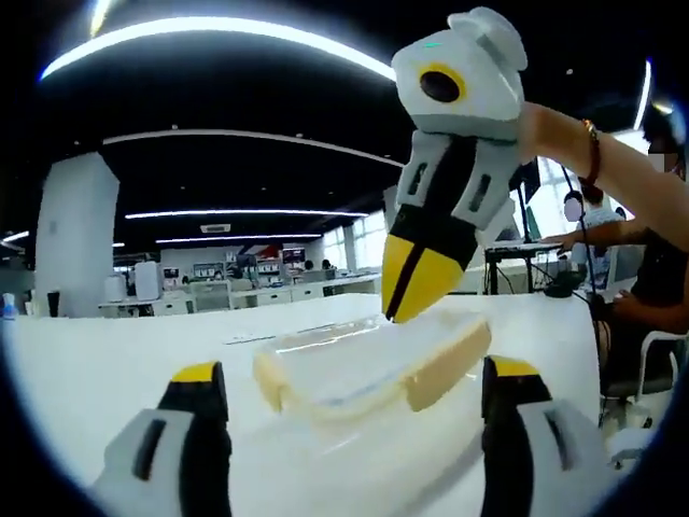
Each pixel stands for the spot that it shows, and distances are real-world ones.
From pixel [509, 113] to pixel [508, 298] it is 627 millimetres.
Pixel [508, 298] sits 536 millimetres from the camera.
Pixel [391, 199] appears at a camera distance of 4712 millimetres.
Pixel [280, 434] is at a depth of 143 millimetres.
